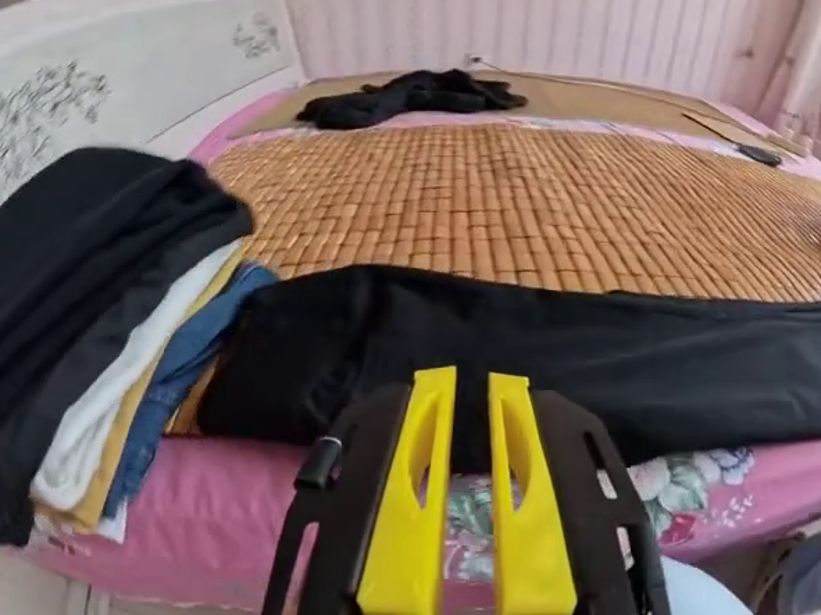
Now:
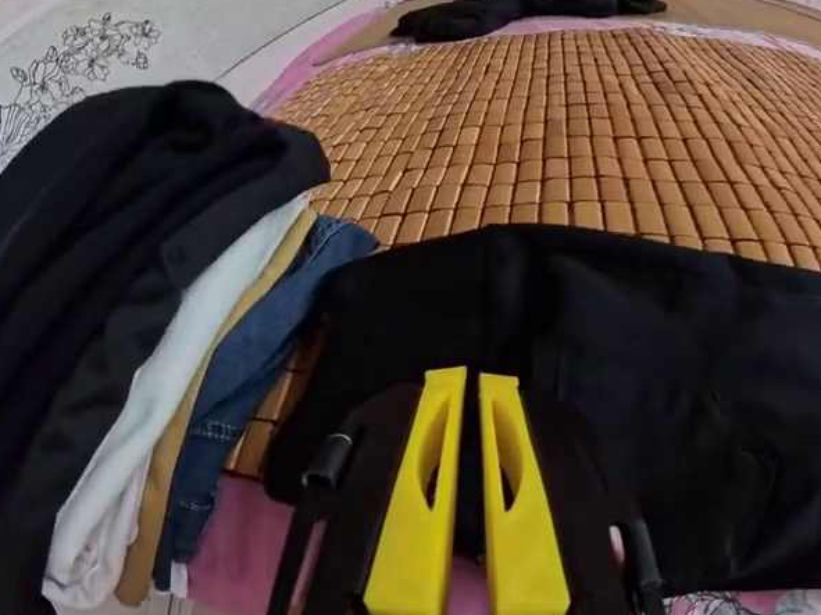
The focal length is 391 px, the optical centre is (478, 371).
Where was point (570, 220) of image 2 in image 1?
[408, 264]
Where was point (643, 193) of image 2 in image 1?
[462, 248]
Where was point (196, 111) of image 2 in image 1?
[191, 182]
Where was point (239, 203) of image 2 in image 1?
[205, 240]
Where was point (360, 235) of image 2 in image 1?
[268, 273]
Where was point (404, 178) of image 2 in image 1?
[299, 240]
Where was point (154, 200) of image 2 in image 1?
[166, 228]
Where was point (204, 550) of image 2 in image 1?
[144, 490]
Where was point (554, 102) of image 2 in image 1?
[414, 186]
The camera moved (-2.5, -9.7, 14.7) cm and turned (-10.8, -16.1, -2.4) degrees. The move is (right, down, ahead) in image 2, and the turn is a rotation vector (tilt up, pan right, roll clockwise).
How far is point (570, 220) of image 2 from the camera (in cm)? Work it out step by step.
Same point in image 1: (408, 264)
Lens distortion: too large to triangulate
Estimated depth ≈ 32.3 cm
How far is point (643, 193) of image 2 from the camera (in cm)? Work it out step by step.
Same point in image 1: (462, 248)
Lens distortion: too large to triangulate
Estimated depth ≈ 32.9 cm
